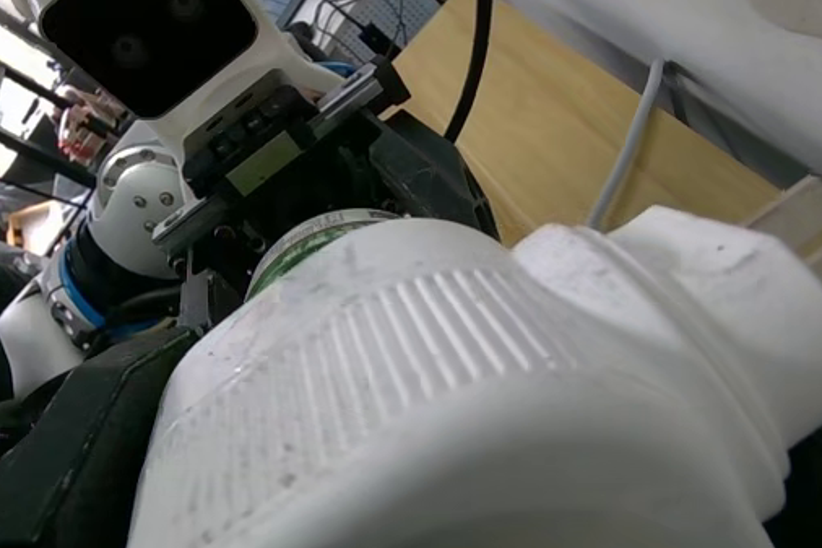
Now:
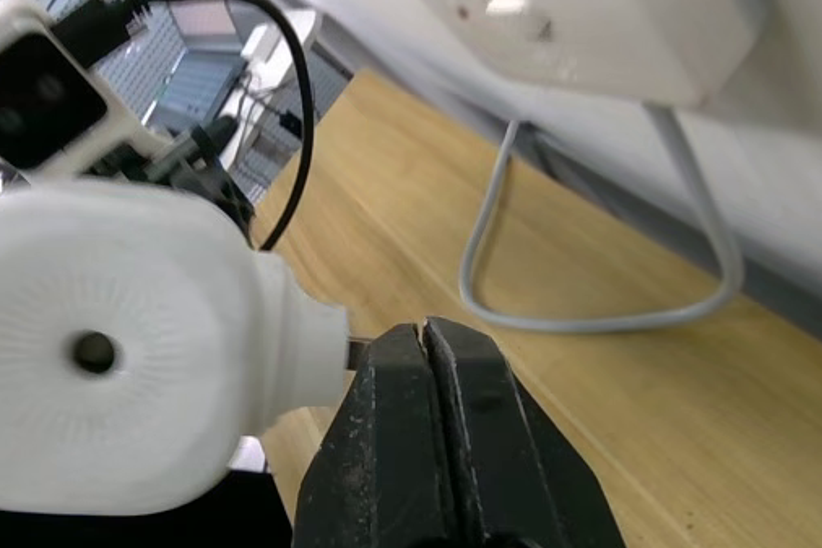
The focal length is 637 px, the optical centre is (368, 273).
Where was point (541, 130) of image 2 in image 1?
[687, 74]
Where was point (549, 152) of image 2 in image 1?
[688, 99]
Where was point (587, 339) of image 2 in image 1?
hidden
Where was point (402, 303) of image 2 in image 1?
hidden
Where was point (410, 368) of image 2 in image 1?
on the gripper
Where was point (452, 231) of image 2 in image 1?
[571, 188]
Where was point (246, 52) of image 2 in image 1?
out of view
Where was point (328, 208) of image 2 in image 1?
hidden
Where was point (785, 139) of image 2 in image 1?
out of view
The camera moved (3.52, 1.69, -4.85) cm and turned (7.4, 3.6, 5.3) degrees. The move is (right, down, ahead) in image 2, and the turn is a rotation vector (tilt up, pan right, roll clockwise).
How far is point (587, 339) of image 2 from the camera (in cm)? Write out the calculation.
In image 1: hidden, so can't triangulate
Depth ≈ 32.5 cm
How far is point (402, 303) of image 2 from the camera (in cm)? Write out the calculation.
In image 1: hidden, so can't triangulate
Depth ≈ 42.9 cm
